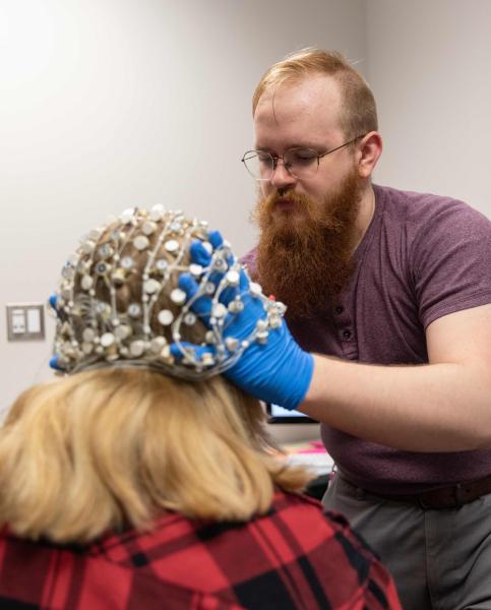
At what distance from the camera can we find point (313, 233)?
1.42 meters

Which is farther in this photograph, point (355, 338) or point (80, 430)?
point (355, 338)

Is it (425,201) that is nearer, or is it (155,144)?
(425,201)

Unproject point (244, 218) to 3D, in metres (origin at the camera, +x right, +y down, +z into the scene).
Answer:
(0.00, -0.32, 2.76)

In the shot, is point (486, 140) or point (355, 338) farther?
point (486, 140)

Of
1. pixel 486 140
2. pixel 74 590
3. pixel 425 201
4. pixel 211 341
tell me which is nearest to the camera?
pixel 74 590

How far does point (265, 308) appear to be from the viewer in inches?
40.2

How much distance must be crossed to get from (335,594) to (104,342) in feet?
1.27

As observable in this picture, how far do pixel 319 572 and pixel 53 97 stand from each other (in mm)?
1996

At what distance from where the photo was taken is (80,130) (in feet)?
8.12

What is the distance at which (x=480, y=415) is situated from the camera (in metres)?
1.13

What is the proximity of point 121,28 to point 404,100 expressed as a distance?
1026 millimetres

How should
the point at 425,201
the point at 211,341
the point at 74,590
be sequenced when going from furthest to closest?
the point at 425,201 → the point at 211,341 → the point at 74,590

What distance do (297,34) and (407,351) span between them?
73.0 inches

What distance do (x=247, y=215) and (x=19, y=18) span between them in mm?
1004

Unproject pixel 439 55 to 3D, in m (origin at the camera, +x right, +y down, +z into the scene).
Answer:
(0.66, -0.84, 2.54)

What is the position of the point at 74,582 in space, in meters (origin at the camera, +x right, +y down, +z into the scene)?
(-0.17, 0.28, 0.76)

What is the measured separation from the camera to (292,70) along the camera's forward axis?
4.73 ft

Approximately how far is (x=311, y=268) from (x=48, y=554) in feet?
2.61

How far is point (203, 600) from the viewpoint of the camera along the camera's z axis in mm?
753

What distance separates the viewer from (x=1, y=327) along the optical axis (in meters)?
2.41

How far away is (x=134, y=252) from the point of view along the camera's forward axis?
879 millimetres

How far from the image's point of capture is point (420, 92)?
2.64m
